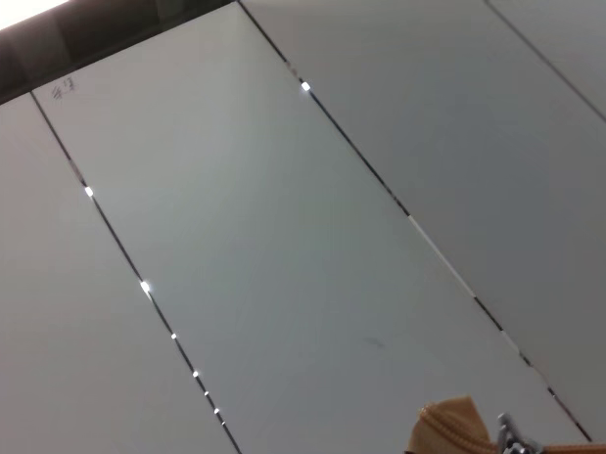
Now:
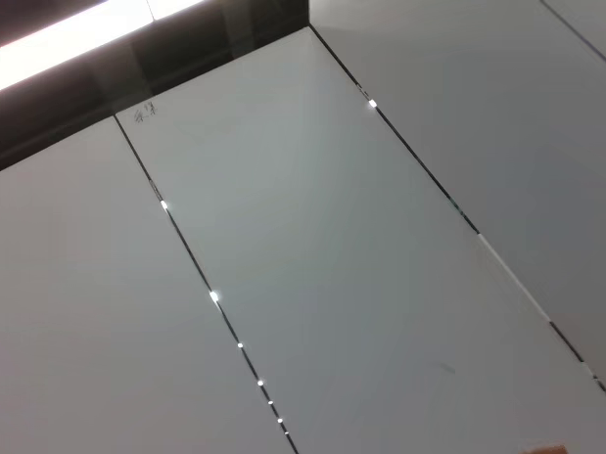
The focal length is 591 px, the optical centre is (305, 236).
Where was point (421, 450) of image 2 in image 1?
[357, 432]
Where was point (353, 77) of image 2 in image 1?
[285, 58]
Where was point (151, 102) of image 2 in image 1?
[71, 77]
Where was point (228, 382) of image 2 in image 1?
[161, 374]
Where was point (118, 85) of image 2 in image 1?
[40, 62]
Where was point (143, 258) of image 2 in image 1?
[66, 248]
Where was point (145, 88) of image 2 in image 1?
[69, 65]
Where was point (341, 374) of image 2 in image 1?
[277, 361]
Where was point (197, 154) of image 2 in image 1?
[122, 137]
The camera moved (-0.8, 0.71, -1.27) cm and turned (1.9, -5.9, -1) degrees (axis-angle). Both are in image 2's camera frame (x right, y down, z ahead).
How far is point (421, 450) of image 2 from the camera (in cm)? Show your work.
Match in image 1: (357, 432)
Lens distortion: small
Without the rotation = (357, 432) rotated by (-1.9, 5.9, 1) degrees = (416, 458)
Disparity in y = 458 − 450 = 8 px, too small to triangulate
Depth ≈ 76.1 cm
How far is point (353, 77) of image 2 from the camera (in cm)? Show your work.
Match in image 1: (285, 58)
Lens distortion: small
Without the rotation = (285, 58) rotated by (-1.9, 5.9, 1) degrees = (349, 79)
Disparity in x = 349 − 353 = -4 px, too small to triangulate
Depth ≈ 100.6 cm
